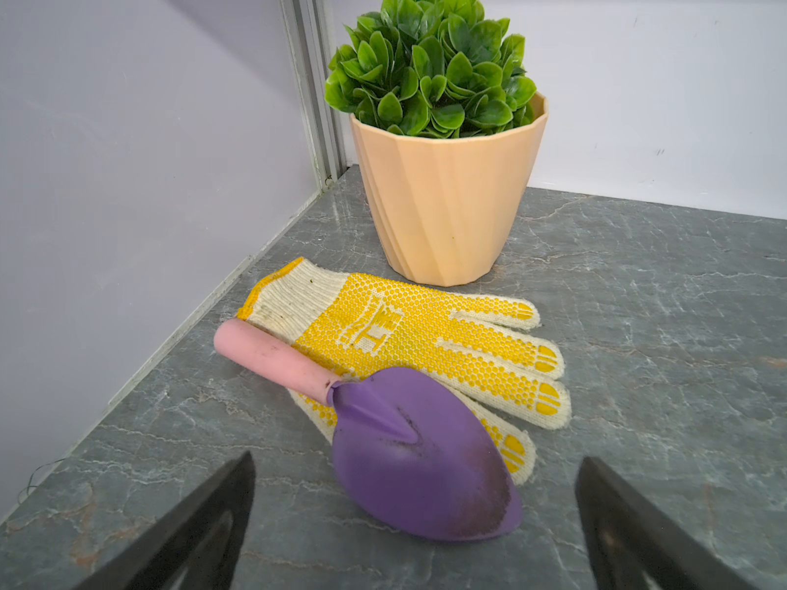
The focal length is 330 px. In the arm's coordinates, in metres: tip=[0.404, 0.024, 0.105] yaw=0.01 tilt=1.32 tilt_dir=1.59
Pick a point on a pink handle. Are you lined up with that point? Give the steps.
Pink handle: at (258, 351)
Where the gripper would land if it went straight down: (408, 567)
Error right in the picture ~ -0.094 m
Error up in the picture ~ 0.099 m
Picture right, in the arm's axes = (cos(yaw), sin(yaw)) = (cos(0.01), sin(0.01)) = (1.000, 0.010)
Picture up, in the arm's axes = (-sin(yaw), cos(yaw)) = (-0.010, 1.000)
Move = error right * picture right + error up * picture up = -0.094 * (1.000, 0.010) + 0.099 * (-0.010, 1.000) = (-0.095, 0.098) m
Goal = tip + move = (0.404, 0.024) + (-0.095, 0.098) = (0.309, 0.122) m
Length of the move = sqrt((-0.095)**2 + 0.098**2) = 0.136 m
Lined up (within 0.02 m)? 0.136 >= 0.02, so no
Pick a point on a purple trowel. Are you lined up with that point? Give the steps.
Purple trowel: at (418, 463)
Where the gripper would land if it went straight down: (408, 567)
Error right in the picture ~ 0.006 m
Error up in the picture ~ 0.034 m
Picture right, in the arm's axes = (cos(yaw), sin(yaw)) = (cos(0.01), sin(0.01)) = (1.000, 0.010)
Picture up, in the arm's axes = (-sin(yaw), cos(yaw)) = (-0.010, 1.000)
Move = error right * picture right + error up * picture up = 0.006 * (1.000, 0.010) + 0.034 * (-0.010, 1.000) = (0.006, 0.034) m
Goal = tip + move = (0.404, 0.024) + (0.006, 0.034) = (0.410, 0.058) m
Length of the move = sqrt(0.006**2 + 0.034**2) = 0.035 m
Lined up (within 0.02 m)? 0.035 >= 0.02, so no
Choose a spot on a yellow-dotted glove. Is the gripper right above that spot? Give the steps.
Yellow-dotted glove: at (366, 324)
Where the gripper would land if it went straight down: (408, 567)
Error right in the picture ~ -0.029 m
Error up in the picture ~ 0.134 m
Picture right, in the arm's axes = (cos(yaw), sin(yaw)) = (cos(0.01), sin(0.01)) = (1.000, 0.010)
Picture up, in the arm's axes = (-sin(yaw), cos(yaw)) = (-0.010, 1.000)
Move = error right * picture right + error up * picture up = -0.029 * (1.000, 0.010) + 0.134 * (-0.010, 1.000) = (-0.030, 0.134) m
Goal = tip + move = (0.404, 0.024) + (-0.030, 0.134) = (0.374, 0.158) m
Length of the move = sqrt((-0.030)**2 + 0.134**2) = 0.137 m
Lined up (within 0.02 m)? 0.137 >= 0.02, so no
